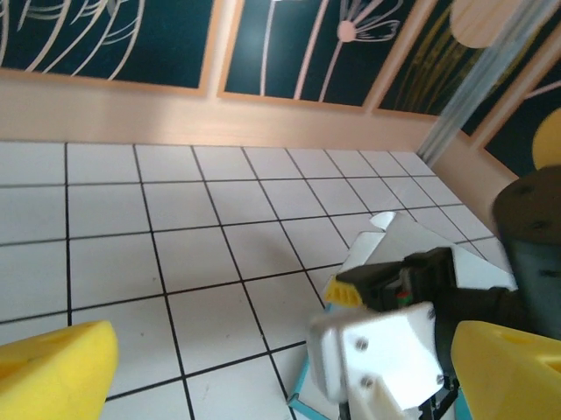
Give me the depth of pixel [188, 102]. approximately 574 mm
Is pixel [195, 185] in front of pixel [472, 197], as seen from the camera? yes
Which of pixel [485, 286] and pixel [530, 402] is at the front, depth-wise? pixel [530, 402]
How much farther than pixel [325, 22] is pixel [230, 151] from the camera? approximately 99 mm
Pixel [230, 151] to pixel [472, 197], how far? approximately 587 mm
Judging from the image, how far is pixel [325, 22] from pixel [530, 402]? approximately 606 mm
